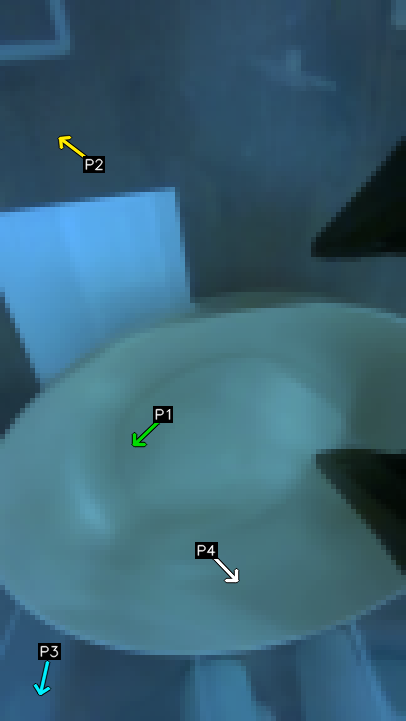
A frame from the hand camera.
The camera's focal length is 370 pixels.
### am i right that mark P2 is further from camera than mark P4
nope

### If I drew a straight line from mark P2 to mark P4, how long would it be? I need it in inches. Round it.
9 in

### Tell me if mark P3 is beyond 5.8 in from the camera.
yep

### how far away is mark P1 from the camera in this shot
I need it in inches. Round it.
7 in

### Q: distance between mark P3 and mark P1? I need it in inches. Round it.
13 in

